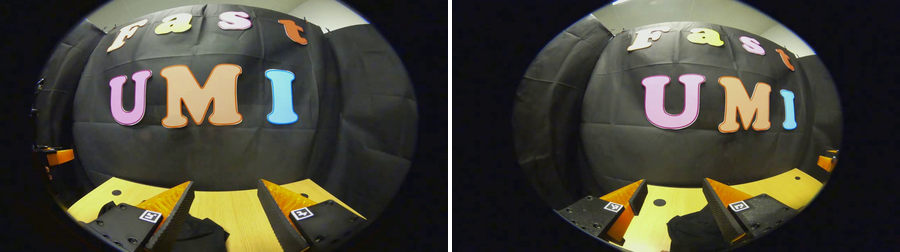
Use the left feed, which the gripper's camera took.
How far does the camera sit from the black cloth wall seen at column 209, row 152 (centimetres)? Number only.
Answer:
55.9
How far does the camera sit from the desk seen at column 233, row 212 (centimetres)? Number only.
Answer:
38.0
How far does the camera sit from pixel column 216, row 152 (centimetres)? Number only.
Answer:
56.2
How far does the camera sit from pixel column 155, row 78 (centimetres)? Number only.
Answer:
51.3
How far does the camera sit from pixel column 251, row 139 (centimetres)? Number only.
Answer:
57.2
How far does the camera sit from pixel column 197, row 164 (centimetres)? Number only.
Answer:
55.8
